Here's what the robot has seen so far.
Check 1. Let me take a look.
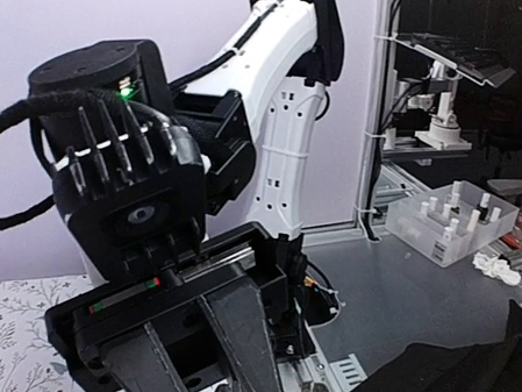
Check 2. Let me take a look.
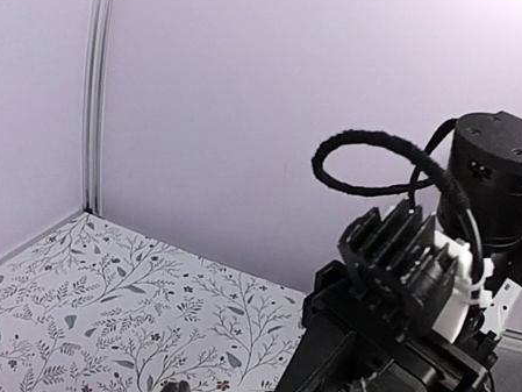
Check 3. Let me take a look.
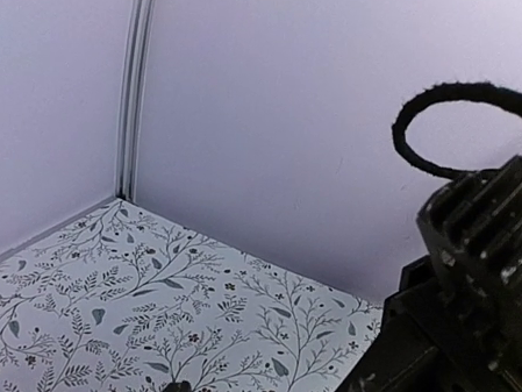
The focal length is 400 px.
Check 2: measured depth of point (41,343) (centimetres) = 47
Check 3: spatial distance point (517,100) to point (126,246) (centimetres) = 63
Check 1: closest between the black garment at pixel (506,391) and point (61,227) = black garment at pixel (506,391)
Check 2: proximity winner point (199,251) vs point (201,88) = point (201,88)
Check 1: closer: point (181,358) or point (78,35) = point (181,358)
